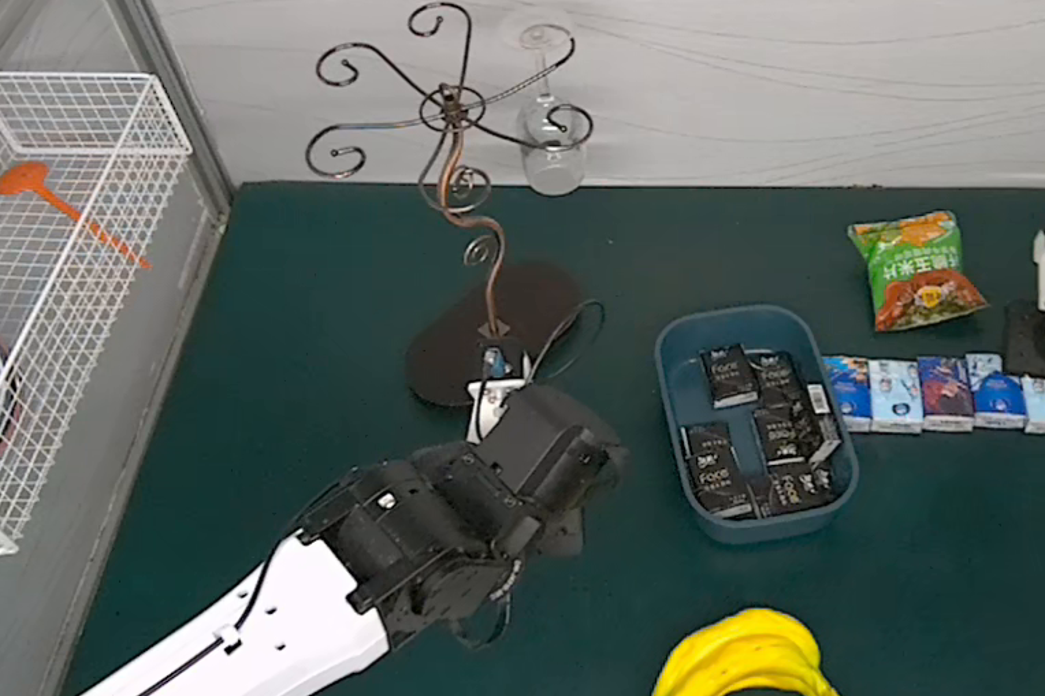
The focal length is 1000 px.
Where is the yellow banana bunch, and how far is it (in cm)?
(757, 646), 82.1 cm
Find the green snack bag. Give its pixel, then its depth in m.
(915, 267), 1.103 m
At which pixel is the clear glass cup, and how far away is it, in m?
(553, 164), 1.014 m
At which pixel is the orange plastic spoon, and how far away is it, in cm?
(29, 175), 79.7 cm
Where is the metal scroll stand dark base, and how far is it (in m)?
(519, 320), 1.089 m
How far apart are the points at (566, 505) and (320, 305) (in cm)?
63.5
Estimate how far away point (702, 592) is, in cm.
91.9
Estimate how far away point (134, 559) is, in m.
0.93
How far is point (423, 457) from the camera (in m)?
0.57
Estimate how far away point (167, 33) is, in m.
1.08
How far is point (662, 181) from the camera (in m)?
1.17
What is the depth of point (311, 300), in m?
1.12
